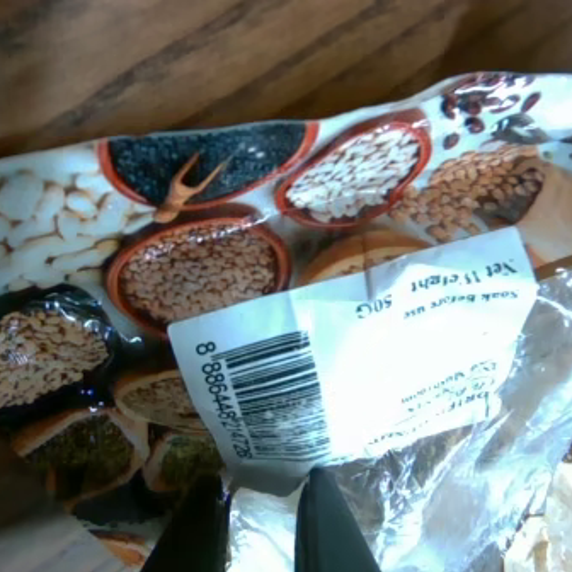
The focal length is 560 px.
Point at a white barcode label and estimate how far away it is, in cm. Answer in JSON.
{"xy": [337, 368], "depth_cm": 8.1}
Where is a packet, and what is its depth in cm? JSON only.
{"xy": [433, 252], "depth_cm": 8.0}
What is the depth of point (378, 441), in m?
0.09
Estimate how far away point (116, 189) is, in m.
0.07
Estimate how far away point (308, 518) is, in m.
0.07
